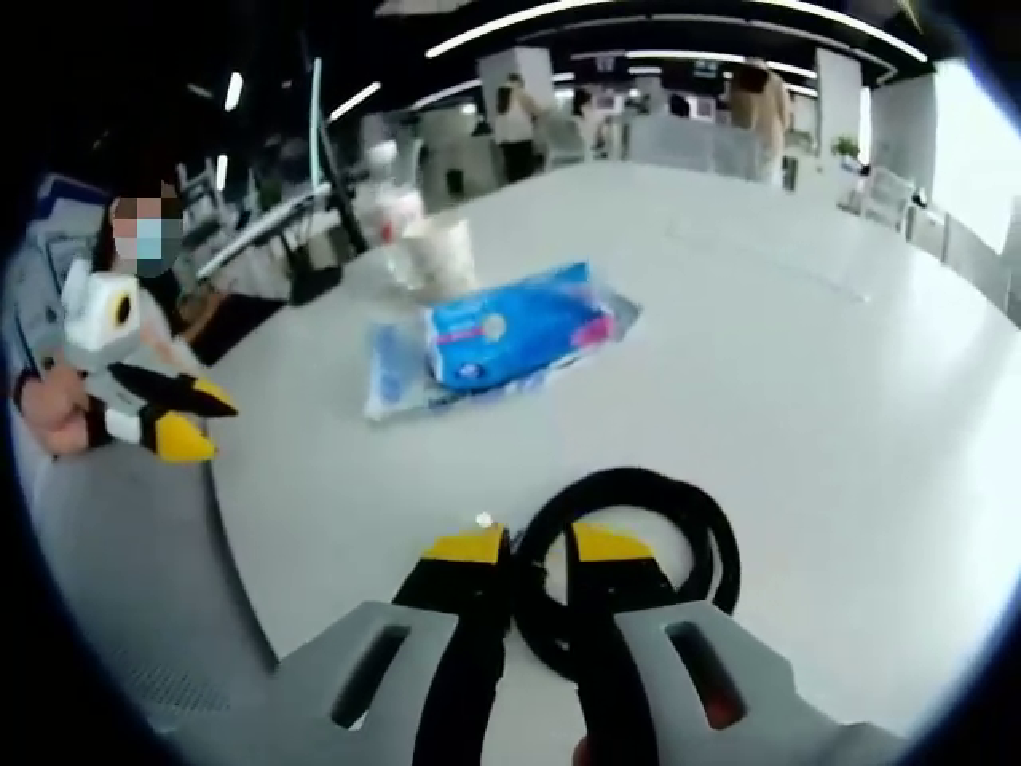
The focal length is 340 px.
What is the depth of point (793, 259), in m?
0.321
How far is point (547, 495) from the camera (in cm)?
17.1
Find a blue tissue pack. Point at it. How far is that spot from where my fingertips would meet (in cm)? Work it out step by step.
Where the fingertips would meet: at (553, 512), depth ≈ 12.8 cm
Blue tissue pack: at (495, 335), depth ≈ 24.2 cm
Ahead = object depth − fingertip depth = 24.2 − 12.8 = 11.4 cm
Right of the fingertips ≈ -3.3 cm
Down from the fingertips ≈ -8.3 cm
Straight-line distance = √(ahead² + right² + down²) = √(11.4² + (-3.3)² + (-8.3)²) = 14.5 cm
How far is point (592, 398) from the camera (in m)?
0.216
